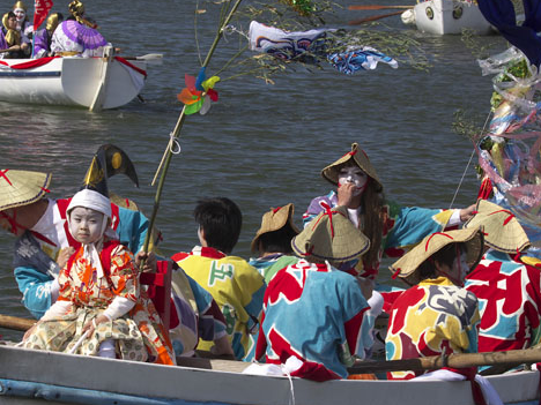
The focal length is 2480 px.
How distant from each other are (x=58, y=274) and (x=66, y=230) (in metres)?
0.76

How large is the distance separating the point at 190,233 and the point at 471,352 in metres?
11.5

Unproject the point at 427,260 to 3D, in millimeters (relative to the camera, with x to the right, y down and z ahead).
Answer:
(770, 284, 12209)

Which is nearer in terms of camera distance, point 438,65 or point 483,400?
point 483,400

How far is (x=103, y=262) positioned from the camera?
11.0 m

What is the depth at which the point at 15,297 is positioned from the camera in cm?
1973

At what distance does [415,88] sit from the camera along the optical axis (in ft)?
151

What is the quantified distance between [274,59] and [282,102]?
29.9 meters

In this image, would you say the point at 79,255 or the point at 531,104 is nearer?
the point at 79,255

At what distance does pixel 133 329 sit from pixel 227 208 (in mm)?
1735

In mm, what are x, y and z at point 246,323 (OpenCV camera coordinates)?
(-128, 654, 13371)

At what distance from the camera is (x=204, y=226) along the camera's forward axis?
12.7 meters

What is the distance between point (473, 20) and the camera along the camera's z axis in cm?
7095

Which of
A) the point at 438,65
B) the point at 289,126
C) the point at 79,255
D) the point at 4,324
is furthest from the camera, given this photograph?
the point at 438,65

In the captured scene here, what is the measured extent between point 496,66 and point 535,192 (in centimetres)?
115

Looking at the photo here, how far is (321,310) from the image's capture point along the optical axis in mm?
11144

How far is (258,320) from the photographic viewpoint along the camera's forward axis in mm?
13364

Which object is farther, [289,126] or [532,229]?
[289,126]

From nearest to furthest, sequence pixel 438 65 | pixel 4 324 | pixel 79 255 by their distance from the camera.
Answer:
1. pixel 79 255
2. pixel 4 324
3. pixel 438 65

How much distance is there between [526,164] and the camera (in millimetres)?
14878

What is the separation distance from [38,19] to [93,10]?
33.7 metres

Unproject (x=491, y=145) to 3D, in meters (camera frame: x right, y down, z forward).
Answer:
(1.36, -0.35, 15.25)

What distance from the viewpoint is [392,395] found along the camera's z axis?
12.0 metres
